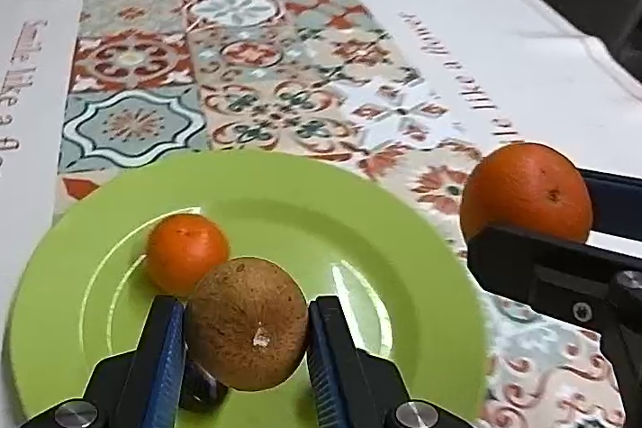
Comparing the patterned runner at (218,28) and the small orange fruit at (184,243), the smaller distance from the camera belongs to the small orange fruit.
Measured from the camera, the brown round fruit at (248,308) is 11cm away.
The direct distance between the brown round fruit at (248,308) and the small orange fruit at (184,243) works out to 14cm.
